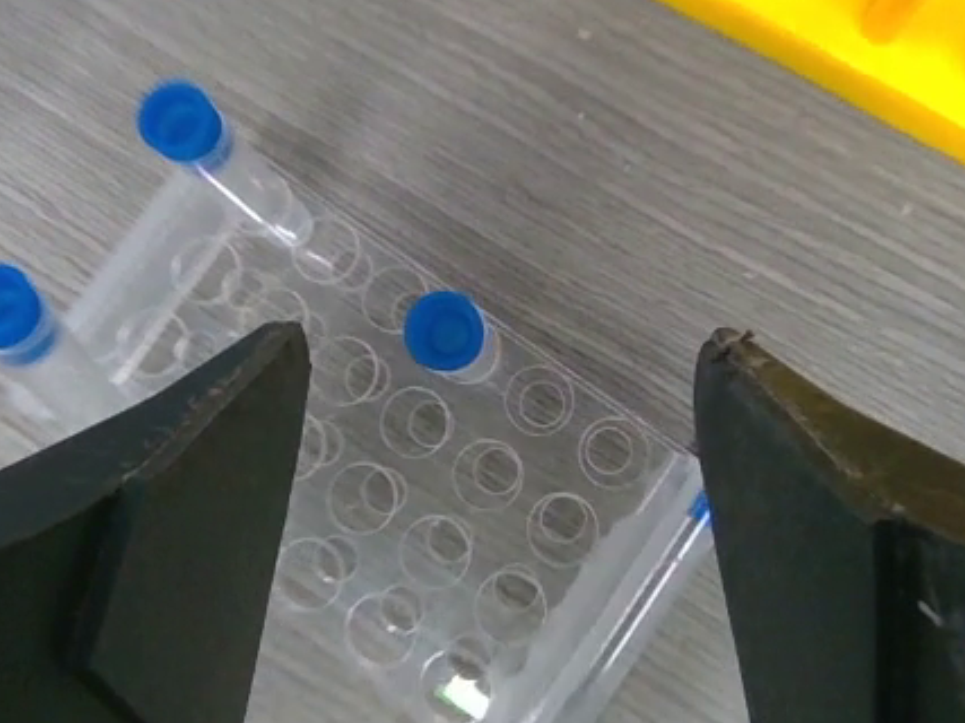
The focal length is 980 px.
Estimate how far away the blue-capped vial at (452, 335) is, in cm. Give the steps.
Actual size ≈ 1.3 cm
Edges: (440, 372), (466, 294)
Size in the image = √((466 - 440)² + (372 - 294)²) = 82 px
Depth = focal length × actual size / size in the image = 980 × 1.3 / 82 = 15.5 cm
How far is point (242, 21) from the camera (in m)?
0.260
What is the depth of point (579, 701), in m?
0.225
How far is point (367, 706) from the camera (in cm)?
22.7
